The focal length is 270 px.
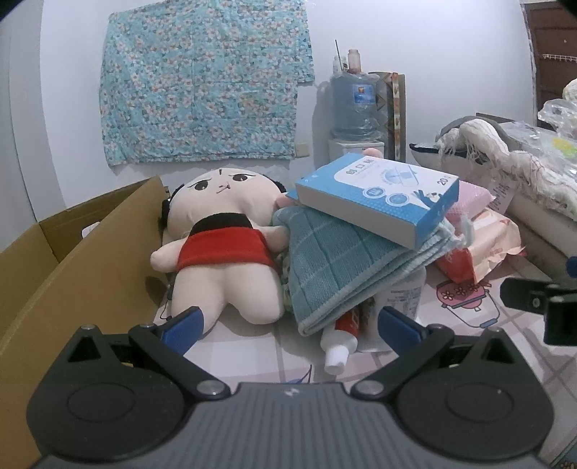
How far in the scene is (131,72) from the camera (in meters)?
1.236

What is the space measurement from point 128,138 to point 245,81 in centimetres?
82.5

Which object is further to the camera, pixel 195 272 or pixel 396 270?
pixel 195 272

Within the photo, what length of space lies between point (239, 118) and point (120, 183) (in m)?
0.907

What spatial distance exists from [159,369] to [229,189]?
11.43 inches

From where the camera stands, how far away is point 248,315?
265 mm

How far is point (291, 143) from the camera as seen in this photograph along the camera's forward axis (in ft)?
5.008

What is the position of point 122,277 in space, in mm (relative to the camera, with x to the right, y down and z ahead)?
(-182, 34, 252)

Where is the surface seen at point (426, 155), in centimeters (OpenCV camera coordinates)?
(29.8, -19.9, 51.6)

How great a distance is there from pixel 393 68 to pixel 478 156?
4.654 ft

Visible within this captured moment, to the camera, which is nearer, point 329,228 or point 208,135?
point 329,228

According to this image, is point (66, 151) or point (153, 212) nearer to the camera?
point (153, 212)

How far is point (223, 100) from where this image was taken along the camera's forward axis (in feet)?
4.482

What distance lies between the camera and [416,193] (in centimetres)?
19.4

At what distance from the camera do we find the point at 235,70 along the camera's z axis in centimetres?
129.4

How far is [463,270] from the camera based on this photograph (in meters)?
0.275

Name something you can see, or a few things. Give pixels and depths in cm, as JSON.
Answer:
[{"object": "blue box", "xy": [379, 202], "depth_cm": 19.8}, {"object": "plush doll", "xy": [224, 245], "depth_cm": 28.5}, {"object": "tube", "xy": [343, 339], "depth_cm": 22.3}, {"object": "teal towel", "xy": [335, 267], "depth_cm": 22.3}, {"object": "cardboard box", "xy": [90, 253], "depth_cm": 20.3}]

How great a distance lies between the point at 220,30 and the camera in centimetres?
117.4
